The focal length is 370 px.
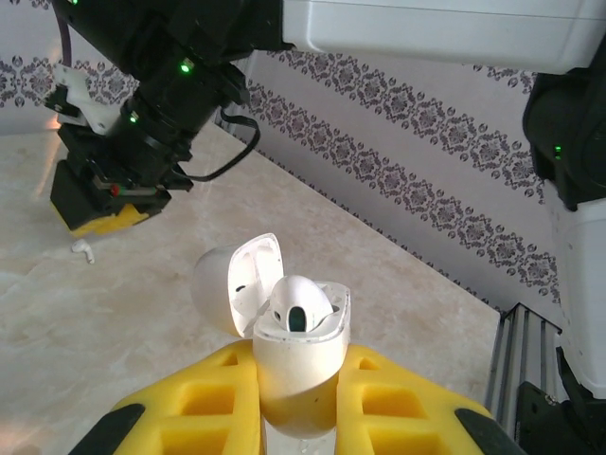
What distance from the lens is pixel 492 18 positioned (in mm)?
207

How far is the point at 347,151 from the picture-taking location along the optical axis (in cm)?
76.0

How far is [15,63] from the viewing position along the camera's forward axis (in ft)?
1.625

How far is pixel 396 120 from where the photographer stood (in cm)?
69.0

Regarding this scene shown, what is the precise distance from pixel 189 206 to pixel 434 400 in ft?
1.691

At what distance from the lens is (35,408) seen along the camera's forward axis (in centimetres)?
27.1

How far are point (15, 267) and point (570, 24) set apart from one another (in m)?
0.473

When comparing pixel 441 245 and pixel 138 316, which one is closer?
pixel 138 316

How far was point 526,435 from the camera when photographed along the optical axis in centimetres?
40.9

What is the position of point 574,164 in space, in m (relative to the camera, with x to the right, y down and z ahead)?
(0.163, -0.039, 0.216)

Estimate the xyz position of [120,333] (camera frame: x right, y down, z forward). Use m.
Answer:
(-0.163, 0.095, 0.344)

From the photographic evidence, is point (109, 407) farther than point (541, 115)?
Yes

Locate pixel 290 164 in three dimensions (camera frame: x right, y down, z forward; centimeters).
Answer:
(-1.5, -14.9, 84.1)

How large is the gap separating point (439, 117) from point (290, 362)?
66.5 cm

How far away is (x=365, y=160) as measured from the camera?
0.745 meters

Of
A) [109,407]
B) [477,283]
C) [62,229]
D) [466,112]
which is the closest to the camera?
[109,407]

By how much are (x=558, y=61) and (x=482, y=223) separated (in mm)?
497

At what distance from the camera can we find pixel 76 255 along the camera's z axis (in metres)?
0.396

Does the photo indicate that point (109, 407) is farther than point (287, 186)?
No

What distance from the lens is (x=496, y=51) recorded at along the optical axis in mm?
214

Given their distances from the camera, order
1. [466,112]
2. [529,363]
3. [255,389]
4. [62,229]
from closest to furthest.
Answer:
[255,389] < [62,229] < [529,363] < [466,112]

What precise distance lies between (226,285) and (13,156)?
55.6 cm

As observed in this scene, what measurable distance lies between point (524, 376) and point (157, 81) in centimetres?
56.8
